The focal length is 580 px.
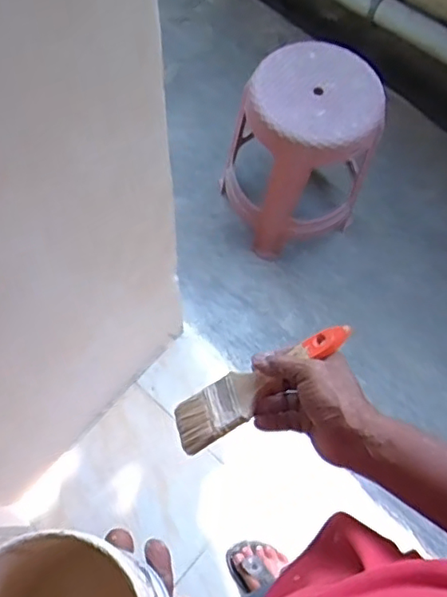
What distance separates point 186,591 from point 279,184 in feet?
3.089

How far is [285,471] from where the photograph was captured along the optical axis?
137.2 centimetres

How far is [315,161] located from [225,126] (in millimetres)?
667

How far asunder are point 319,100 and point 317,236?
438 millimetres

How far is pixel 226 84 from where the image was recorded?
1.913 meters

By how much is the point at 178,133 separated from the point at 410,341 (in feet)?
3.170

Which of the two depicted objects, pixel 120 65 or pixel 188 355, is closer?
pixel 120 65

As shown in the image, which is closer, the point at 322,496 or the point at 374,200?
the point at 322,496

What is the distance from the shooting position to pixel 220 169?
1.771m

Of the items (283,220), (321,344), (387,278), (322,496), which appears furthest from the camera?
(387,278)

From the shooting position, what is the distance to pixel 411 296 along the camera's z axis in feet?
5.320

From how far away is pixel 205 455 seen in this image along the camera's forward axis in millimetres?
1414

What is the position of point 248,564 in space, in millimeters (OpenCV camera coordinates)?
(55, 582, 1292)

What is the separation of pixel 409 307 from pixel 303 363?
1140mm

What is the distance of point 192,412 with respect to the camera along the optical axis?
622 mm

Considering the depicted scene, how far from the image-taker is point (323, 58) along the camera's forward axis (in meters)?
1.342

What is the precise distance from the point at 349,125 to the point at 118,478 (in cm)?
96.6

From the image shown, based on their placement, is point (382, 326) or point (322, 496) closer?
point (322, 496)

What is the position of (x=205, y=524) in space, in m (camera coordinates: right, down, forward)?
(-0.042, 0.525, 1.364)

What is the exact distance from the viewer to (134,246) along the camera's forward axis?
97.2 cm

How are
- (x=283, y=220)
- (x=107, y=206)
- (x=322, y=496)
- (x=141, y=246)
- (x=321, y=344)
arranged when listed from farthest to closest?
(x=283, y=220)
(x=322, y=496)
(x=141, y=246)
(x=107, y=206)
(x=321, y=344)

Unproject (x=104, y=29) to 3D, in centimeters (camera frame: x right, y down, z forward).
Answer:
(-12.1, -27.3, 58.5)

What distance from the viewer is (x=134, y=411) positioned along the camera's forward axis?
57.24 inches
